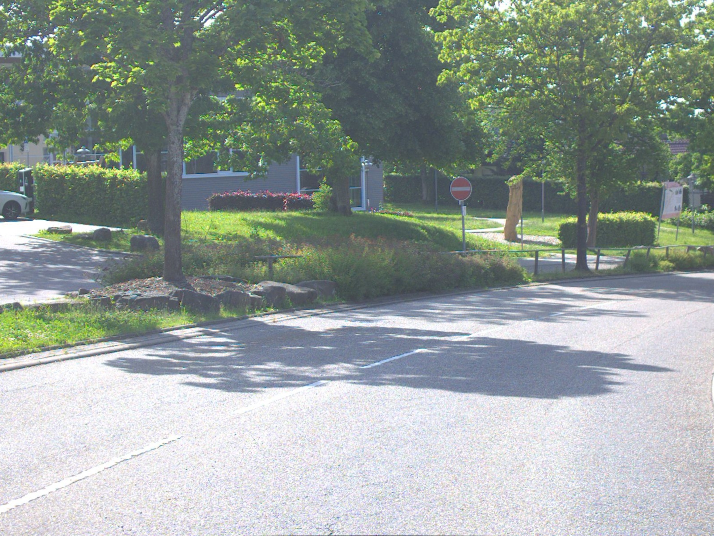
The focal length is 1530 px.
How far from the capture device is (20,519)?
8.36m

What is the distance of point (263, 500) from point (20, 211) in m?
48.5

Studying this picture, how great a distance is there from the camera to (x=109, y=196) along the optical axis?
5414 cm

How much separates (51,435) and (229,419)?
1703 millimetres

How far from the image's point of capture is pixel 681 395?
50.8ft

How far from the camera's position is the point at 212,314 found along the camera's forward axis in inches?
974

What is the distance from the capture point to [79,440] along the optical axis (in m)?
11.5

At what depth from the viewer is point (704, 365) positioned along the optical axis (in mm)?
19059

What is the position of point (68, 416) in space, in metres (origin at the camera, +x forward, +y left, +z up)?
(13.00, 2.45, -1.25)

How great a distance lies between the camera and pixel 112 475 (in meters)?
9.94

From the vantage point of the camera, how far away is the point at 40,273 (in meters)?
35.4

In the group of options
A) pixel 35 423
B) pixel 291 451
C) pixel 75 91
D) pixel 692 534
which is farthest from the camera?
pixel 75 91

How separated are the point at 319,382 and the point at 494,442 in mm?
4805

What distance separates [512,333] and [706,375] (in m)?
6.08

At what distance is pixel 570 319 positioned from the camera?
26959mm

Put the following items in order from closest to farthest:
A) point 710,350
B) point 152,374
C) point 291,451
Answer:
point 291,451
point 152,374
point 710,350

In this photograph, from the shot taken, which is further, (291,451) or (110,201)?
(110,201)

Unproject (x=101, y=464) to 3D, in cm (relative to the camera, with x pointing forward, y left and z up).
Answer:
(1037, 173, -132)

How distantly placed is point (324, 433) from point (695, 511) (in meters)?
3.94

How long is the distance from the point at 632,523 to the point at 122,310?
663 inches

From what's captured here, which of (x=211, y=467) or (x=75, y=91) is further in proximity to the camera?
(x=75, y=91)

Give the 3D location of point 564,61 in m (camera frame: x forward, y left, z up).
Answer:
(44.56, -6.06, 5.97)

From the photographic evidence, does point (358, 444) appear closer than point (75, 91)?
Yes
